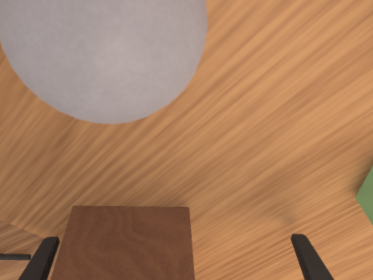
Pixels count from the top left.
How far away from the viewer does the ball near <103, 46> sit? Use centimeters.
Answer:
4.8 cm
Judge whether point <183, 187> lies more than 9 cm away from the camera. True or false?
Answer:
true
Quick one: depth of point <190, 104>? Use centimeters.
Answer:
10.5 cm
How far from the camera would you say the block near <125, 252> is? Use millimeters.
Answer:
117 mm
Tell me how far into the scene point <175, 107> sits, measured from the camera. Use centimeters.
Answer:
10.5 cm
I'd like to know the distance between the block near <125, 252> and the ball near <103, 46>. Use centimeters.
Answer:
9.0 cm
